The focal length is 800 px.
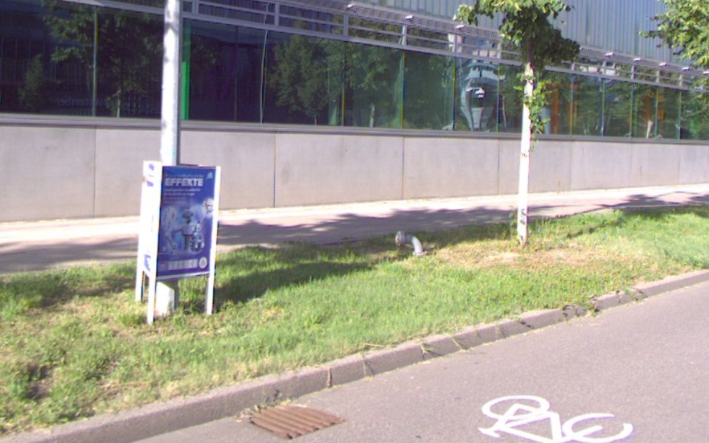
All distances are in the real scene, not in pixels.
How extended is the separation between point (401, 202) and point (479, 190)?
13.4 ft

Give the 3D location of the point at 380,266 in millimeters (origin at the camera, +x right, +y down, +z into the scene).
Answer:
(255, 465, 8915)

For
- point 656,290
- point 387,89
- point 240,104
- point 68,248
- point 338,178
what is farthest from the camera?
point 387,89

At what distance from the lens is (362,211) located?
13.8 m

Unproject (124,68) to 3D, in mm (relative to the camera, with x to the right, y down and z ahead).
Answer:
(-5155, -3290, 17249)

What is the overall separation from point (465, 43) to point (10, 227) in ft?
39.8

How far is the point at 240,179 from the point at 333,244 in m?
3.95

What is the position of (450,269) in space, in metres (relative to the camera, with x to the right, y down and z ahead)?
(1.00, 0.49, 9.00)

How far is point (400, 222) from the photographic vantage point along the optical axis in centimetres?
1265

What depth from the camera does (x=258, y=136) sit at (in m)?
13.9

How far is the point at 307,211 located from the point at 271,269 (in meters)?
5.46

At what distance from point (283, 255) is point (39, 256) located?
2644 millimetres

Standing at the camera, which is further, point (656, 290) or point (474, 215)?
point (474, 215)

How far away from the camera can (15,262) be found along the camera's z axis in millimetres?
7561

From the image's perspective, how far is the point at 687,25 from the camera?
17566mm

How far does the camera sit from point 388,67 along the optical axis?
23.3 metres

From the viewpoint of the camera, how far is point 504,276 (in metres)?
8.41

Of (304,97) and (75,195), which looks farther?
(304,97)

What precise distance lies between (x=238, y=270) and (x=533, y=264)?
3748 millimetres

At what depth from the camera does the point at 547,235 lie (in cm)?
1123

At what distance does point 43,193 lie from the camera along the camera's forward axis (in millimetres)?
10807

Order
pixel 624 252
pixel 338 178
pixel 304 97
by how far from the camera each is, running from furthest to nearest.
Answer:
1. pixel 304 97
2. pixel 338 178
3. pixel 624 252

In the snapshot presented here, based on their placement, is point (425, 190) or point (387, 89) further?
point (387, 89)
